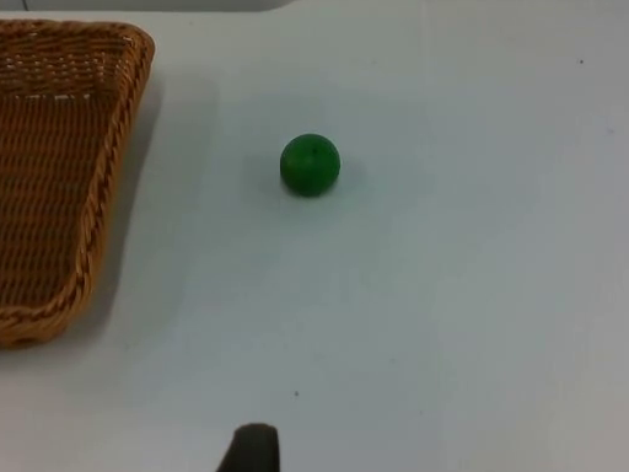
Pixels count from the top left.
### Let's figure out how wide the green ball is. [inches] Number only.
1.7

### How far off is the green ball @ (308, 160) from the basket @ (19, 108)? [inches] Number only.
9.8

